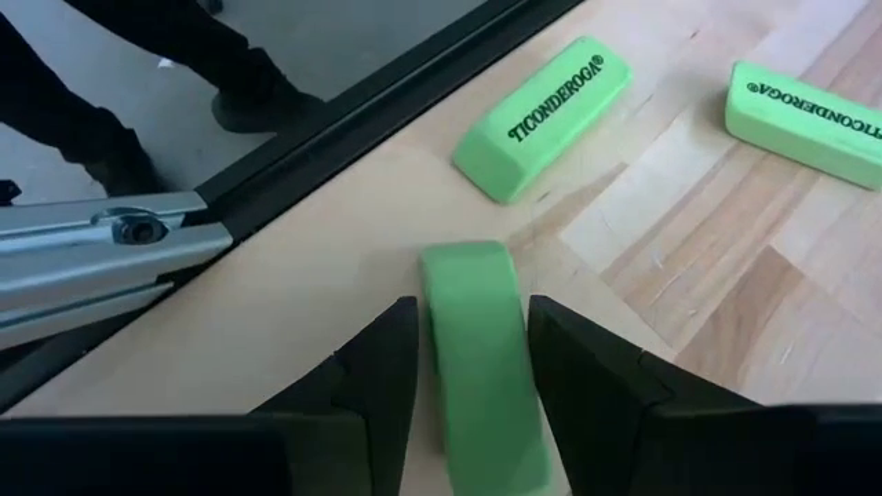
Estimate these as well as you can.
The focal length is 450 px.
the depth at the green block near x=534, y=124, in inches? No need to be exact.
Around 5 in.

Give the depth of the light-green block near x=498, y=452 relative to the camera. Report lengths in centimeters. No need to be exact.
Roughly 10 cm from the viewpoint.

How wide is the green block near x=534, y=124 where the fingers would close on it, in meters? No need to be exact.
Probably around 0.02 m.

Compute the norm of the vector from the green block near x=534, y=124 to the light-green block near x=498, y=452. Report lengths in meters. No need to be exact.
Close to 0.08 m.

